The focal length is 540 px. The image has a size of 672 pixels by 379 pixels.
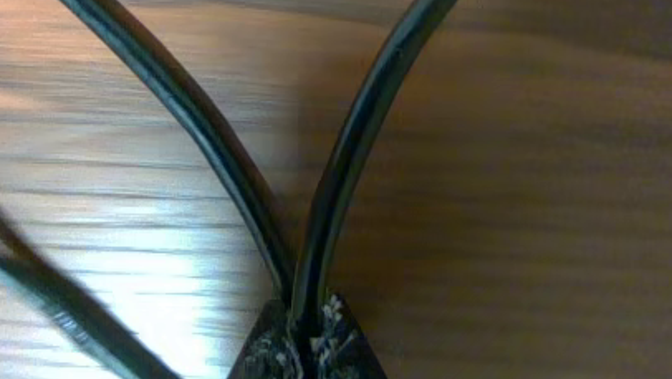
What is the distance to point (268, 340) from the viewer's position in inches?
3.16

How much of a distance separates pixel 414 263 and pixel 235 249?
3.2 cm

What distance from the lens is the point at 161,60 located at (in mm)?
91

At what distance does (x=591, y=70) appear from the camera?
8.9cm

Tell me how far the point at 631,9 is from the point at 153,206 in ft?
0.284

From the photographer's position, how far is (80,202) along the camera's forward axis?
0.314ft

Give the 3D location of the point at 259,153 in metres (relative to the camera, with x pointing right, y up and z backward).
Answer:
(-0.014, 0.006, -0.093)

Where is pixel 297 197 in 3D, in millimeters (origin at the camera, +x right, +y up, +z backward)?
(-7, -1, -94)

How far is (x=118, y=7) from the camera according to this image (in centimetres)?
8.9

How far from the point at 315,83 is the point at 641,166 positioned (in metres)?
0.055

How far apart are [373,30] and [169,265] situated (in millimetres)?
55

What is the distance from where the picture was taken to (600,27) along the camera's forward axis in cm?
8.8

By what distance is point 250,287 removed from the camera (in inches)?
3.84

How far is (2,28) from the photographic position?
9.0 centimetres

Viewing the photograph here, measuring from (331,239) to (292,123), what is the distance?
21 millimetres

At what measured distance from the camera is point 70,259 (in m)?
0.098

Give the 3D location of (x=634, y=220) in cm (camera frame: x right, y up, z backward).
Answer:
(4.9, -0.5, -9.3)
